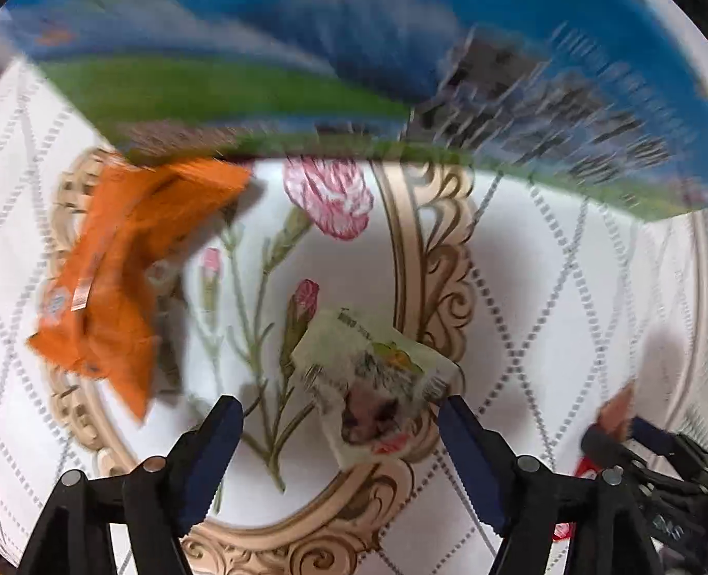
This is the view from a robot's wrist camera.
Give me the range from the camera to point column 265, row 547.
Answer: About 11.2 cm.
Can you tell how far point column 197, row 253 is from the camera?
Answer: About 12.3 cm.
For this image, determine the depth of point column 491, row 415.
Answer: About 13.5 cm.
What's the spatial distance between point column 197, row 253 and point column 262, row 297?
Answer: About 3.4 cm.
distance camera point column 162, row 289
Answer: About 11.8 cm.
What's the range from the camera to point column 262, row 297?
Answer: About 12.6 cm.
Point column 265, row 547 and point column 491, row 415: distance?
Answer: About 12.7 cm.
